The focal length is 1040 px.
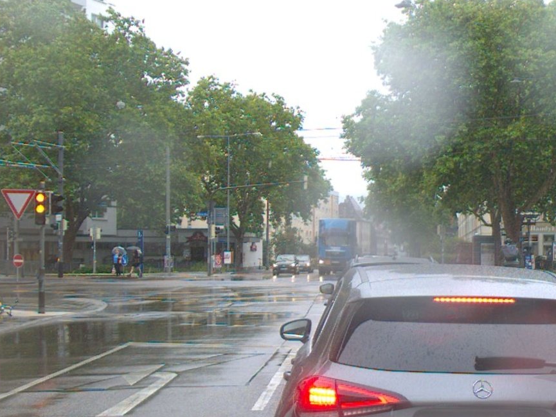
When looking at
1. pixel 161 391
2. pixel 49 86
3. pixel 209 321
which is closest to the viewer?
pixel 161 391

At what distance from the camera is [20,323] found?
24.0m

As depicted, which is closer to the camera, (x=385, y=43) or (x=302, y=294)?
(x=302, y=294)

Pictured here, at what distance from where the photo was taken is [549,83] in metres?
69.0

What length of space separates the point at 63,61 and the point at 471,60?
33791 millimetres

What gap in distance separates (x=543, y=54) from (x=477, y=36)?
15.5 ft

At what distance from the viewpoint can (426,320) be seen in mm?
4211

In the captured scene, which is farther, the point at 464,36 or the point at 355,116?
the point at 355,116

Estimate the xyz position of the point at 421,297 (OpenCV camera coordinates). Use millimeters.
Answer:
(584, 344, 4188)

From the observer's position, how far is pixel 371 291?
425cm

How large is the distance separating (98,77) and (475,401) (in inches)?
3105

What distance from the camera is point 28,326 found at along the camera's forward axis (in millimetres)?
23575

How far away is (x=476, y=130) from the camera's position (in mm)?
61089

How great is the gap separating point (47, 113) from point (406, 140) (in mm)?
29463

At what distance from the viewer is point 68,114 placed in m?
78.3

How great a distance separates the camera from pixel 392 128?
66427 mm

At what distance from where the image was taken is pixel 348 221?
7365 centimetres

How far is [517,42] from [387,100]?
37.8ft

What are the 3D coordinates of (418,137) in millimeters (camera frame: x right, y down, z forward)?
(8479, -4078, 62285)

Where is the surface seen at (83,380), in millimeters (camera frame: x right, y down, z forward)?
(-2437, 2072, 13334)

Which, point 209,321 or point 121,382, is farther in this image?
point 209,321

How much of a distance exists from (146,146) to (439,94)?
88.1ft

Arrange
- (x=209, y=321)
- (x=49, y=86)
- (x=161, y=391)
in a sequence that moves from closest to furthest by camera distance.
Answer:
1. (x=161, y=391)
2. (x=209, y=321)
3. (x=49, y=86)
